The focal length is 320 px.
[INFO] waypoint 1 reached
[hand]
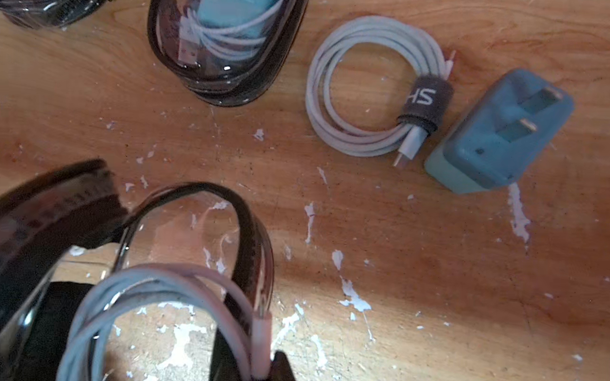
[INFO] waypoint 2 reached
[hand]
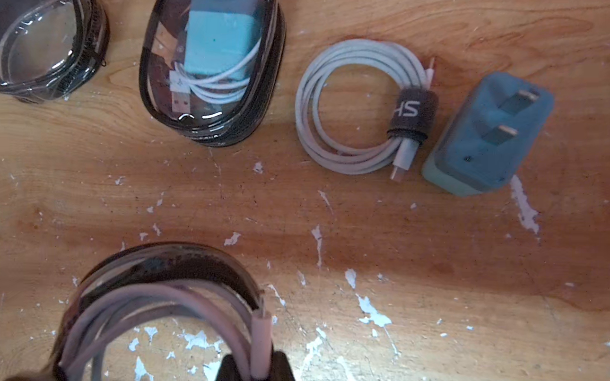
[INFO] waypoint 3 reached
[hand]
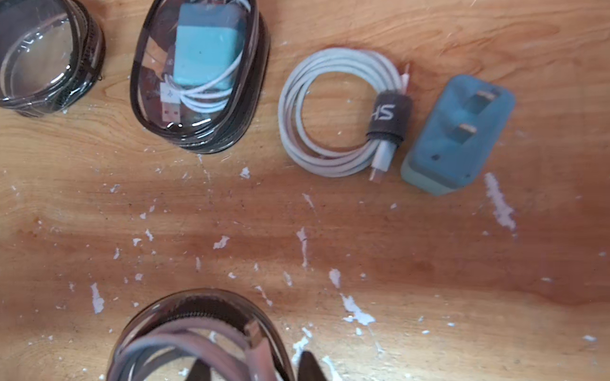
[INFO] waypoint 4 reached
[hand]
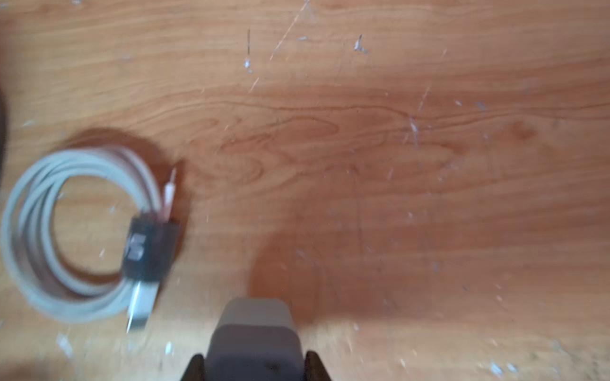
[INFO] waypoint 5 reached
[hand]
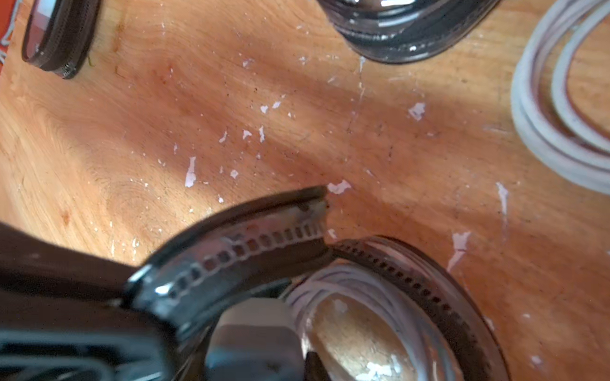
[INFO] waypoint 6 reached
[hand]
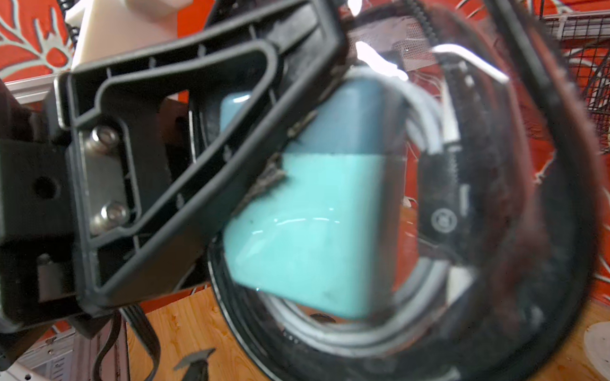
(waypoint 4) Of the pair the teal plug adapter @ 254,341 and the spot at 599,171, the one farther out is the spot at 599,171.
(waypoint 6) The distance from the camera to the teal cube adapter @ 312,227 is 69 millimeters.
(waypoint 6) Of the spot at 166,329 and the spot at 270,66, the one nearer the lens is the spot at 270,66.
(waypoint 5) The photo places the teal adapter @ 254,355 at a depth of 80 millimeters.
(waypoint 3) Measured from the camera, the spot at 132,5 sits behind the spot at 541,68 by 48 millimeters.
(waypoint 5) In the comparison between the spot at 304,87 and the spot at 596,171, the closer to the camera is the spot at 596,171.
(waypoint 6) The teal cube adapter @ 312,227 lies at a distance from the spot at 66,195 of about 72 millimeters.
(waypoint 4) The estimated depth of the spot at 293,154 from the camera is 146 millimeters.
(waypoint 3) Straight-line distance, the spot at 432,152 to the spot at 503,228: 67 millimeters.
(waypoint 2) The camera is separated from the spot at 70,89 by 215 millimeters.
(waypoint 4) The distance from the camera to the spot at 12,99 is 133 millimeters.
